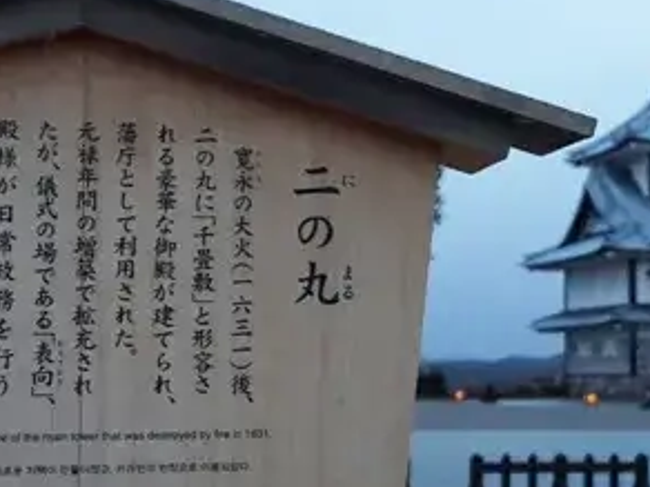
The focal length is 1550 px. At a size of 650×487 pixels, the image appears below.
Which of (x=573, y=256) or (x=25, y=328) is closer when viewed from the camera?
(x=25, y=328)

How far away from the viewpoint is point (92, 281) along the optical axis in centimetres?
409

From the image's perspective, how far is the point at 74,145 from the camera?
4129mm

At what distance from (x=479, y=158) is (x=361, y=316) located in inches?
23.7

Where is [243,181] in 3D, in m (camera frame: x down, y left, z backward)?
(-0.17, 0.21, -4.15)

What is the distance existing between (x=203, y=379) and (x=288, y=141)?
673 mm

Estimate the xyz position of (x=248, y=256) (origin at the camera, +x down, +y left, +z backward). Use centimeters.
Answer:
(3, 20, -413)

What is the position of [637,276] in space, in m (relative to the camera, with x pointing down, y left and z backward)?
(1.31, -12.15, -59.57)

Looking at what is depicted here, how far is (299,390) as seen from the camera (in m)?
4.10

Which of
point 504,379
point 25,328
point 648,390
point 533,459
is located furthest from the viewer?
point 504,379

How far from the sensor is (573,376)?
216ft

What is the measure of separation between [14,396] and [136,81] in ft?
2.87

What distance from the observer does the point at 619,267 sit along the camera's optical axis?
6087cm

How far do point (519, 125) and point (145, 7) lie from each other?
1036mm

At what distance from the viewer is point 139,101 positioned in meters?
4.16

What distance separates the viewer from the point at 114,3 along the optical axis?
13.3 feet

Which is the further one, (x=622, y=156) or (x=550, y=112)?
(x=622, y=156)

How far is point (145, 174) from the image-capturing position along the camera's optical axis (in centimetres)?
414

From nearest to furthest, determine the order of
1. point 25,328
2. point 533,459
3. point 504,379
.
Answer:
point 25,328, point 533,459, point 504,379

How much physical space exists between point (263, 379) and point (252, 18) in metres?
0.93

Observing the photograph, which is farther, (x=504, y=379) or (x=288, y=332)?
(x=504, y=379)

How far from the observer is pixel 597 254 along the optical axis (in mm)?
59895

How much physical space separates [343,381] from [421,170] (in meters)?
0.61
